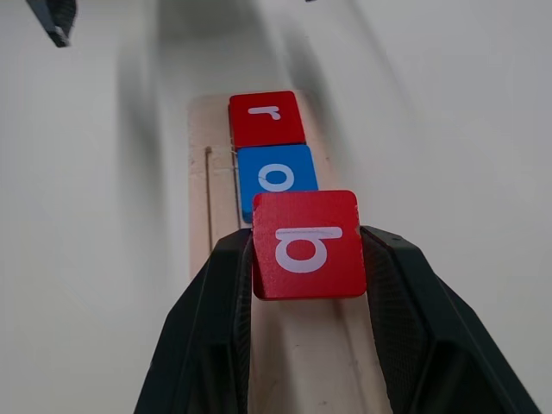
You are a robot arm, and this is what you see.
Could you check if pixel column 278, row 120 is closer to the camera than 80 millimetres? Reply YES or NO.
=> NO
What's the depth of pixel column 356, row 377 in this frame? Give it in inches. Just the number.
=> 3.9
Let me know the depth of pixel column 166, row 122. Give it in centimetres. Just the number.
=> 16.8
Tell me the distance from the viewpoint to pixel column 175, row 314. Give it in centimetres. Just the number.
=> 6.5
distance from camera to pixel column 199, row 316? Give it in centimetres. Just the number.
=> 6.4
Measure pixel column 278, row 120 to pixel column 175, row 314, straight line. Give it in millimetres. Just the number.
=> 95
